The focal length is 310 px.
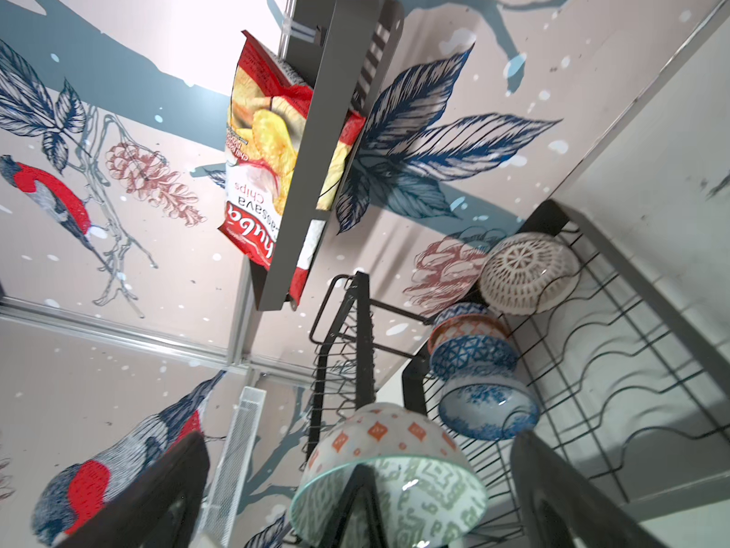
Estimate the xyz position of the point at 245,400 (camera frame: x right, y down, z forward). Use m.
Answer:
(-0.282, 0.278, 0.723)

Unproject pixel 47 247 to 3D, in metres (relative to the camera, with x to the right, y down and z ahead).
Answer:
(-0.651, -0.051, 0.615)

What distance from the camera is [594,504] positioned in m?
0.066

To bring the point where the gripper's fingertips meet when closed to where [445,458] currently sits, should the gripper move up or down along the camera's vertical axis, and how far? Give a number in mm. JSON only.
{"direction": "down", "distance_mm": 45}

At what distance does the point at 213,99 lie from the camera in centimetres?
43.6

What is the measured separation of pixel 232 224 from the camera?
45.8 centimetres

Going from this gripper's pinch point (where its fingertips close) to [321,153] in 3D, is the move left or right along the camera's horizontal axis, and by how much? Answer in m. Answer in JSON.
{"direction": "left", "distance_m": 0.041}

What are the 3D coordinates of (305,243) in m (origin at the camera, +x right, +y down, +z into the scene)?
(-0.076, -0.036, 0.391)

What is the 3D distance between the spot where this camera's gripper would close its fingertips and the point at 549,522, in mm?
53

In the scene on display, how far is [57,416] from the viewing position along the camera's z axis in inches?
25.12

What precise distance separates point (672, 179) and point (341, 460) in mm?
414

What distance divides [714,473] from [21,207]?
0.992m

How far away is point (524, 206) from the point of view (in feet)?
1.721

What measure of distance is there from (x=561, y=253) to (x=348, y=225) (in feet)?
1.109

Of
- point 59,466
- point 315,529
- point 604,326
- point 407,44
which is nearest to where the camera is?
point 315,529

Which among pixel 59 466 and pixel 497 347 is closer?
pixel 497 347

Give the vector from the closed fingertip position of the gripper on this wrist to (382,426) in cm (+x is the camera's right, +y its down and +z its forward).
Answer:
(1.2, 3.1, 7.9)

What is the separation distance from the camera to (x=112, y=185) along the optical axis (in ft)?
1.735

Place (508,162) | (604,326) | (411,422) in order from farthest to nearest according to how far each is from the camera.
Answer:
(508,162), (604,326), (411,422)

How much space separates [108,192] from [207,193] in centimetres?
18.0

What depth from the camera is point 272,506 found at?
695mm

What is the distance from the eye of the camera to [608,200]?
0.386 meters

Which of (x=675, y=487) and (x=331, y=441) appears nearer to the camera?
(x=331, y=441)

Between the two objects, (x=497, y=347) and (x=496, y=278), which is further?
(x=496, y=278)

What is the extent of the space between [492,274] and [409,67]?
0.927 feet

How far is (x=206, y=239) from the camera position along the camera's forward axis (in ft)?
1.977

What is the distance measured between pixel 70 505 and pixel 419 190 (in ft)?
2.770
